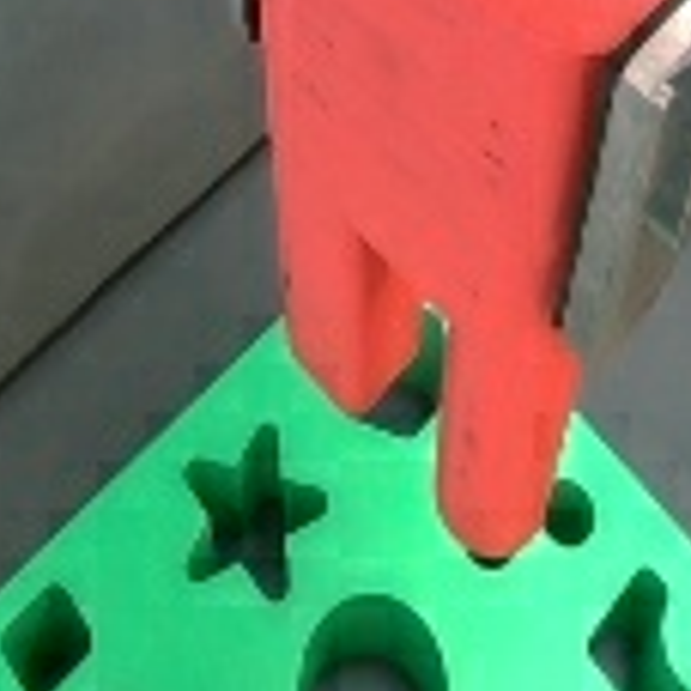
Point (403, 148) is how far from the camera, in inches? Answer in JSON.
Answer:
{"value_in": 5.6}
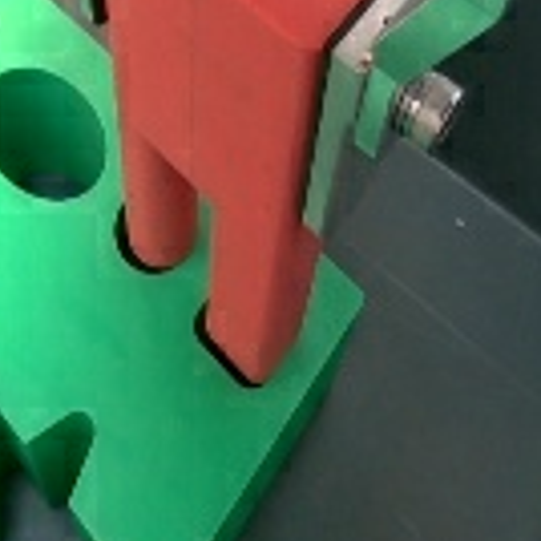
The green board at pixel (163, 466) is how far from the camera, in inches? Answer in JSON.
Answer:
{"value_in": 6.9}
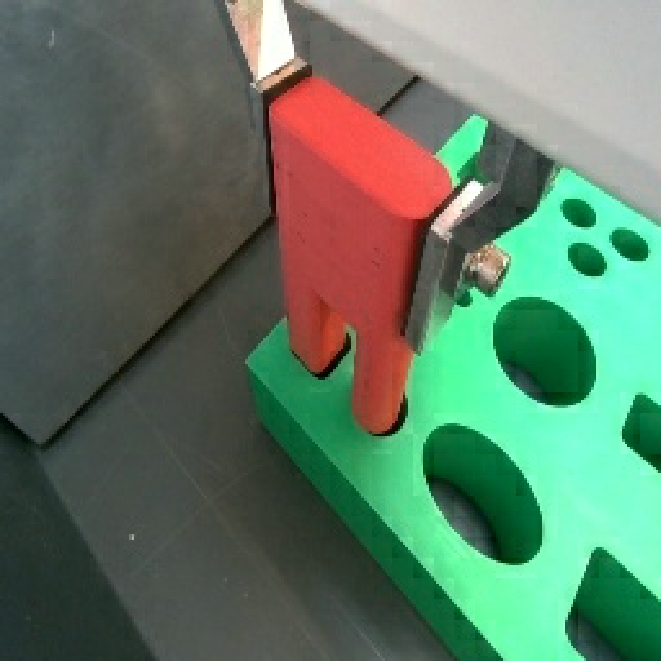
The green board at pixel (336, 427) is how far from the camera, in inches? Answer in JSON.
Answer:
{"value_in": 7.5}
